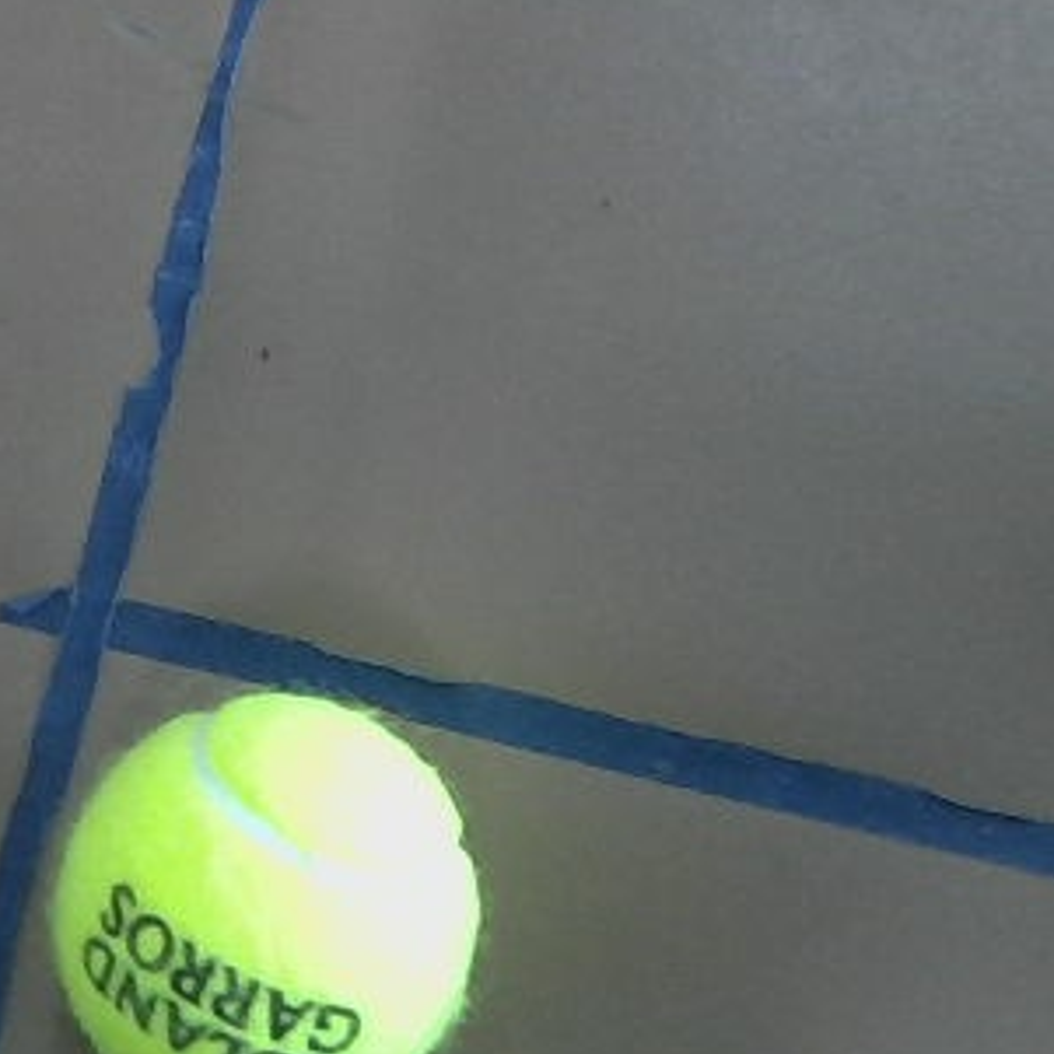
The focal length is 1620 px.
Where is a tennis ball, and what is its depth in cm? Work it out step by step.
Pixel: (267, 905)
Edges: (62, 973), (467, 861)
Size in pixels = √((467 - 62)² + (973 - 861)²) = 420 px
Actual size ≈ 6.6 cm
Depth = focal length · actual size / size in pixels = 1620 · 6.6 / 420 = 25.5 cm
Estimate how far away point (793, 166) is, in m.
0.32
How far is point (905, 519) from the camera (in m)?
0.31
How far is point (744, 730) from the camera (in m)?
0.30
